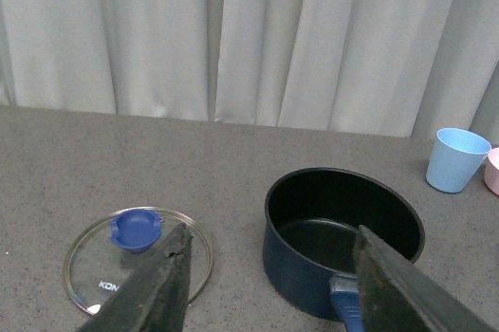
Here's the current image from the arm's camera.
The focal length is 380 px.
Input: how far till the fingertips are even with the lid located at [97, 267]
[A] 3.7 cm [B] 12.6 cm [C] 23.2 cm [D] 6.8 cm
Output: C
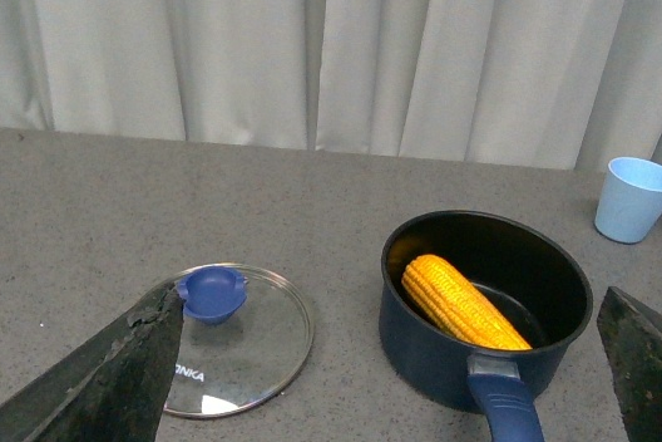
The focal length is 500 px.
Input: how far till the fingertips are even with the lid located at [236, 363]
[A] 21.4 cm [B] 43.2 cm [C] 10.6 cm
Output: A
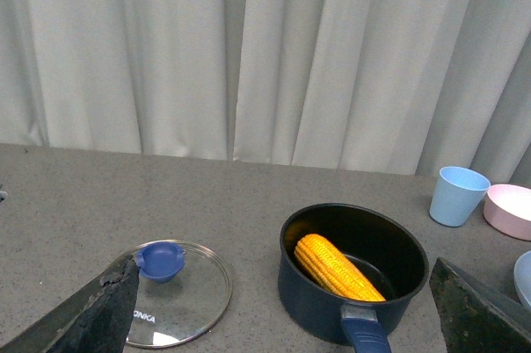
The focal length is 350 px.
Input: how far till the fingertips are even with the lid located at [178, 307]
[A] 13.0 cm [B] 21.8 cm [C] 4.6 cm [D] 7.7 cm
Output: B
